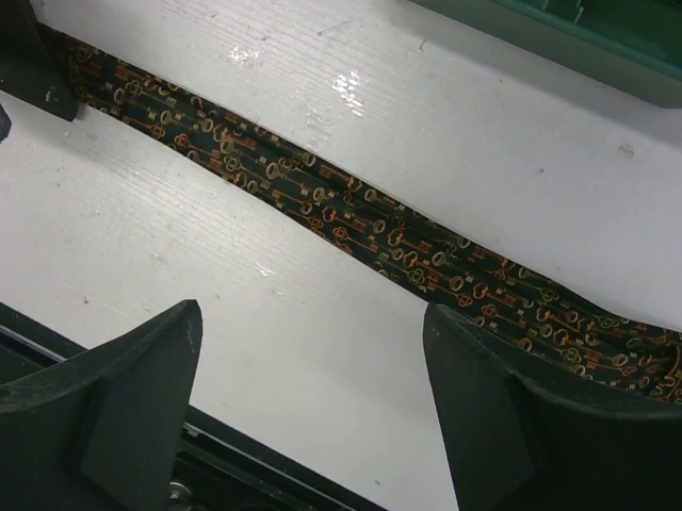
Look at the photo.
Tell me how far into the scene point (522, 45) sits, measured from the camera. I need it in centimetres.
Answer: About 28.4 centimeters.
what is distance of point (367, 379) to the camera
I need it in centimetres.
Answer: About 35.0 centimeters.
Which is closer to the camera if you compare point (82, 383) and point (144, 423)?
Answer: Point (82, 383).
